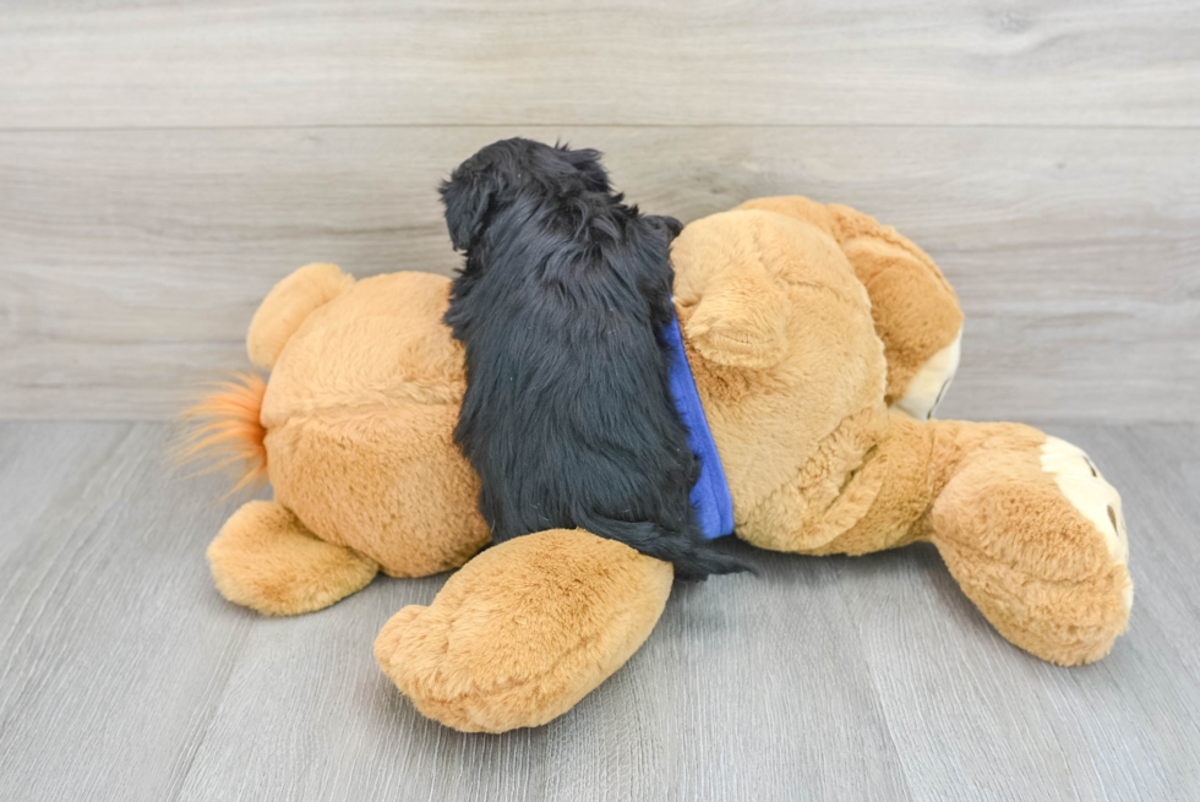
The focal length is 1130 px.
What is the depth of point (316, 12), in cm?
76.2
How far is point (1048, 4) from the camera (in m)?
0.75
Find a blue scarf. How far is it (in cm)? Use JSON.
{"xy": [699, 442], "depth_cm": 66.6}
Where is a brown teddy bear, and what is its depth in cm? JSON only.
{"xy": [780, 432], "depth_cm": 67.2}
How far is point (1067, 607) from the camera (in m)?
0.64
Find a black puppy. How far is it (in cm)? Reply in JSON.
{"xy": [570, 355], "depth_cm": 62.5}
